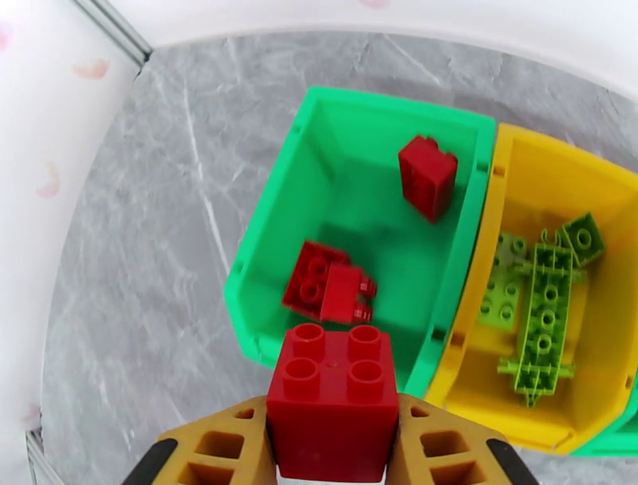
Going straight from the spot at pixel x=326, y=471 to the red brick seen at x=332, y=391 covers 2.9 cm.
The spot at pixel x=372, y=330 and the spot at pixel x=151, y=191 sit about 32.0 cm from each other.
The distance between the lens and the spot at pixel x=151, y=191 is 32.3 cm.
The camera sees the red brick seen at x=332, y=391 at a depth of 7.3 cm.
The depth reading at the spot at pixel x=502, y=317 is 19.1 cm.
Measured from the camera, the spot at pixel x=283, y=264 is 21.8 cm away.
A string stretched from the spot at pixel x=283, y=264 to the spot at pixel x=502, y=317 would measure 14.8 cm.
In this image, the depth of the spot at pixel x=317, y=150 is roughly 21.8 cm.
